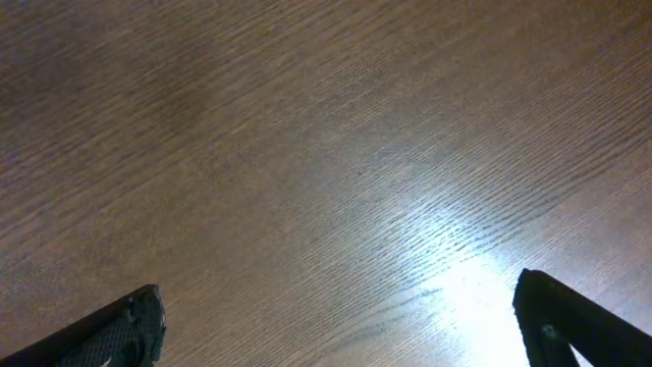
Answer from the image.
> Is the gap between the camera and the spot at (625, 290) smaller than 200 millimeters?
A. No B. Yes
A.
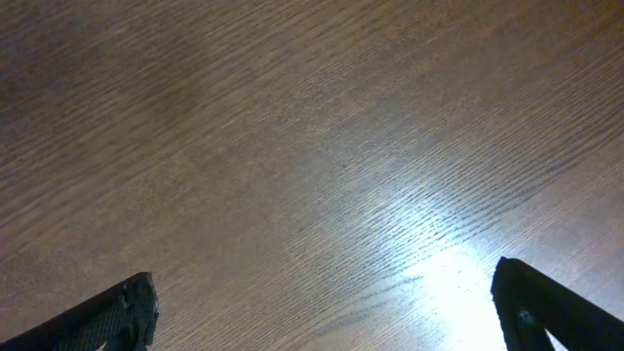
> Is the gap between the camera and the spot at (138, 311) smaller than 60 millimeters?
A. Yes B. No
B.
